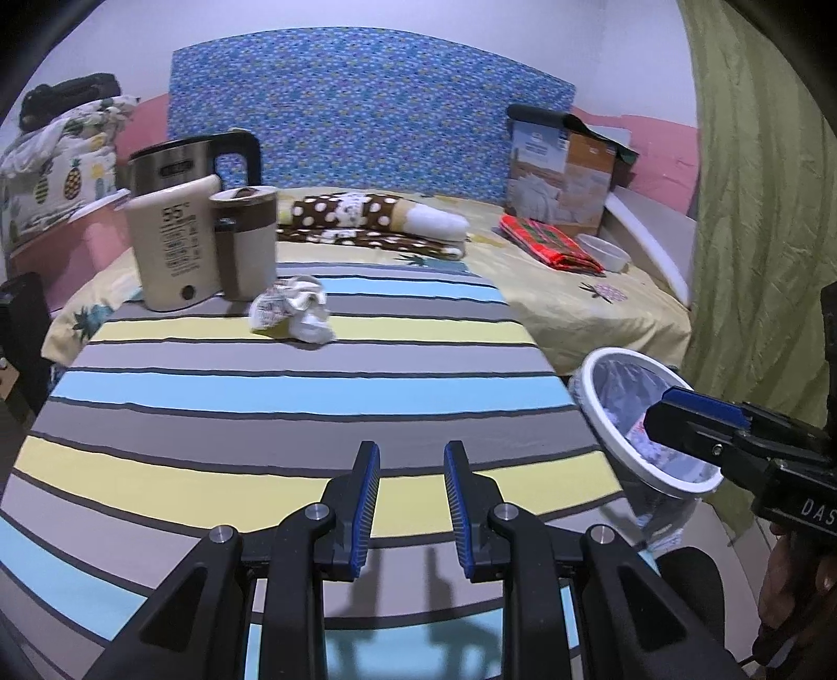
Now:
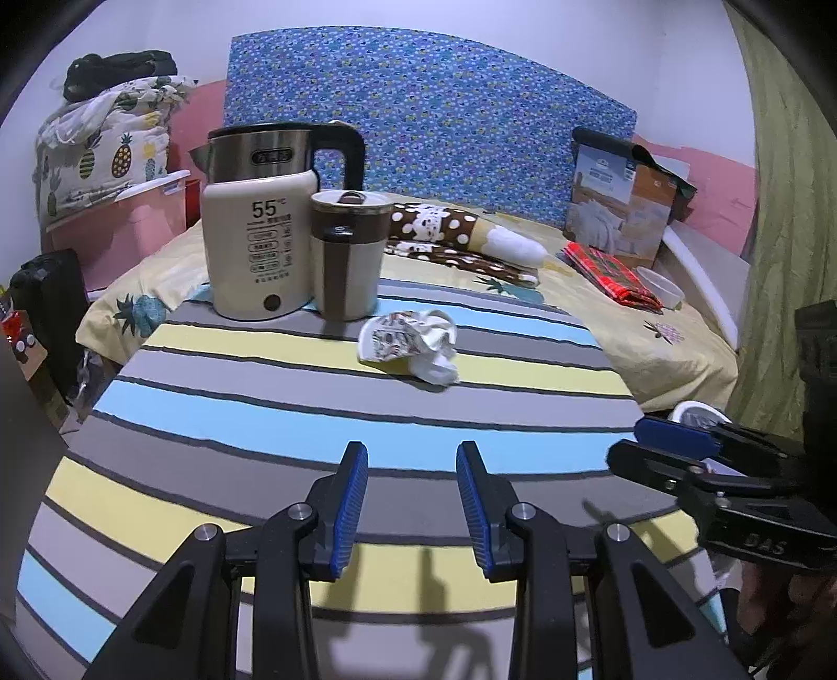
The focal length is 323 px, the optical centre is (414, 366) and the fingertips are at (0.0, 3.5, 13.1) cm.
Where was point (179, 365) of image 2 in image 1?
[113, 352]
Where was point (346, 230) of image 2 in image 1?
[230, 220]
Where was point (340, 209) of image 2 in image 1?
[231, 203]
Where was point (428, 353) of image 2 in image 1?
[297, 313]
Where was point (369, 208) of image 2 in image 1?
[254, 199]
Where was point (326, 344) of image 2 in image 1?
[228, 321]
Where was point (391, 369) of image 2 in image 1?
[276, 335]
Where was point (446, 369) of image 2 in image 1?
[316, 326]
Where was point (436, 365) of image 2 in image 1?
[306, 324]
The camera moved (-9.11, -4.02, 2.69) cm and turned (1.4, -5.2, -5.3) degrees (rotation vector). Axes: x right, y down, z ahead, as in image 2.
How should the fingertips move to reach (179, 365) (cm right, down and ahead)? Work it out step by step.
Same point in image 1: (113, 352)
Lens distortion: too large to triangulate
Estimated depth ≈ 25.6 cm
Right of the camera ≈ -23.3 cm
Down from the camera ≈ -0.1 cm
Offset = (right, down, depth) - fingertips = (-23.3, -0.1, 25.6) - (0.0, 3.5, 13.1) = (-23.3, -3.6, 12.5) cm
If I closed now, would that point be between the fingertips? no
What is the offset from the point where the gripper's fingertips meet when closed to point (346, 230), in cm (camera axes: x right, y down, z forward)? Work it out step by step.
Same point in image 1: (230, 220)
Lens distortion: too large to triangulate
Estimated depth ≈ 26.0 cm
Right of the camera ≈ -6.0 cm
Down from the camera ≈ -11.9 cm
Offset = (right, down, depth) - fingertips = (-6.0, -11.9, 26.0) - (0.0, 3.5, 13.1) = (-6.0, -15.4, 12.9) cm
If I closed now, would that point be between the fingertips? no
